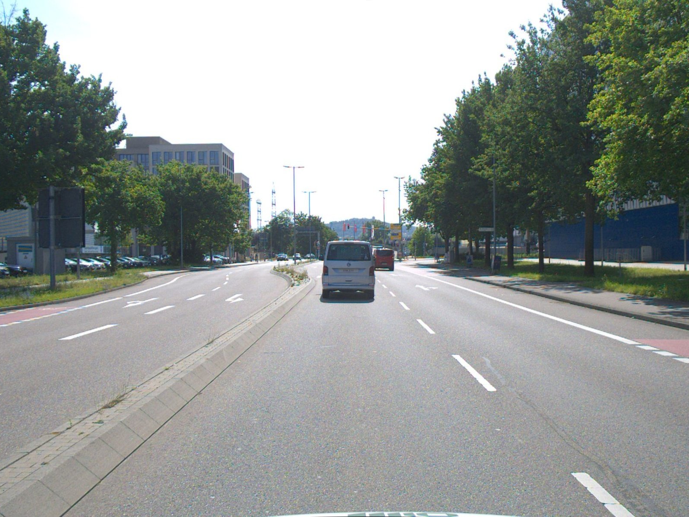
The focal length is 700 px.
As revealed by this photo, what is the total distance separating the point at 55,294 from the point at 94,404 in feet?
78.7

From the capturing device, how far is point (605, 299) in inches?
876

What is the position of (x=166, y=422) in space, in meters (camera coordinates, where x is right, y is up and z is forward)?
(-1.63, -1.42, 6.40)

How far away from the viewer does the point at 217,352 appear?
383 inches

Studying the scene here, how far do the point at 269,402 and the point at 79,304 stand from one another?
69.2 ft

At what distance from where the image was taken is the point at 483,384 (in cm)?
835

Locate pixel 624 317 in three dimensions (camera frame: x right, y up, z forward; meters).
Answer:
(7.03, -1.42, 17.26)

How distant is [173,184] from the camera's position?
245ft

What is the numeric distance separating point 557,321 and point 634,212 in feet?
183

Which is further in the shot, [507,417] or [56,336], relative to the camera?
[56,336]

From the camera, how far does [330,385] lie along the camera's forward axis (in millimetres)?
8284

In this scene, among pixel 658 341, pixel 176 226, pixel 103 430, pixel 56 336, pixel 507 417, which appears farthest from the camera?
pixel 176 226

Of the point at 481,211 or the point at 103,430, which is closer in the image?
the point at 103,430

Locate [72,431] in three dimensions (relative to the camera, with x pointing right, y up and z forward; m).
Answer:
(-2.10, -1.27, 5.45)

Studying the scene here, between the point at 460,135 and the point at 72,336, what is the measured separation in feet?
151

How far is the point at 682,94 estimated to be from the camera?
18601 mm

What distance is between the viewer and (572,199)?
4456cm

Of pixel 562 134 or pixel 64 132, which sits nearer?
pixel 64 132

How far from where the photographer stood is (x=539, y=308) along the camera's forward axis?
791 inches

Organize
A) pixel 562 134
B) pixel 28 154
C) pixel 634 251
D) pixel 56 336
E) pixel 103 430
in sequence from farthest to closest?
1. pixel 634 251
2. pixel 562 134
3. pixel 28 154
4. pixel 56 336
5. pixel 103 430

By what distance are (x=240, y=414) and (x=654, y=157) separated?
24113 millimetres

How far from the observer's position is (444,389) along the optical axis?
8.06 meters

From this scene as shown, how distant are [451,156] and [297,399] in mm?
51358
